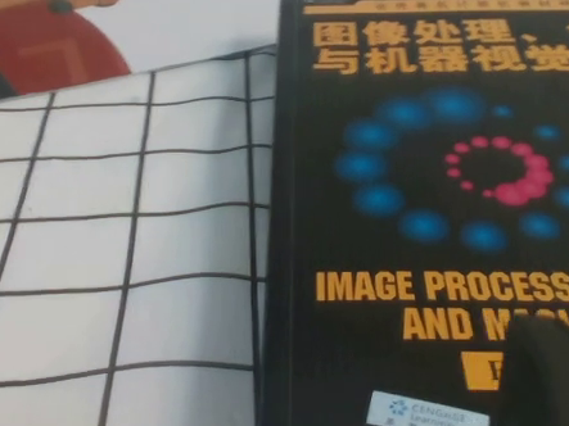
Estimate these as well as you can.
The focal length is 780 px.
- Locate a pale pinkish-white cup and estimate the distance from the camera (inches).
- I don't see a pale pinkish-white cup.
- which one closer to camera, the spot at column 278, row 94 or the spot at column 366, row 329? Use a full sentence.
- Looking at the spot at column 278, row 94 and the spot at column 366, row 329, what sits nearer the lens is the spot at column 366, row 329.
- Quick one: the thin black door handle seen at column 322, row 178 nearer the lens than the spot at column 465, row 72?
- I don't see the thin black door handle anywhere in the frame.
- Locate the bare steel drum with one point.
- I don't see a bare steel drum.
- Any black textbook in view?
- Yes
